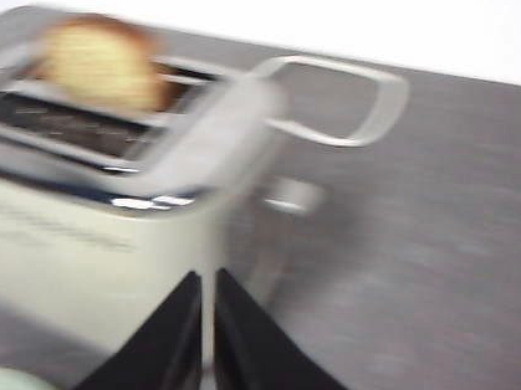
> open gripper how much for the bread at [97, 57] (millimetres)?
about 61 millimetres
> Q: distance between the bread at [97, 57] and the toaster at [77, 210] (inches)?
about 4.7 inches
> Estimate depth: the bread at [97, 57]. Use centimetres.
about 38.5 centimetres
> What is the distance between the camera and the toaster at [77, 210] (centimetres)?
about 31.9 centimetres
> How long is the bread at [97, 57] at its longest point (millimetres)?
about 90 millimetres
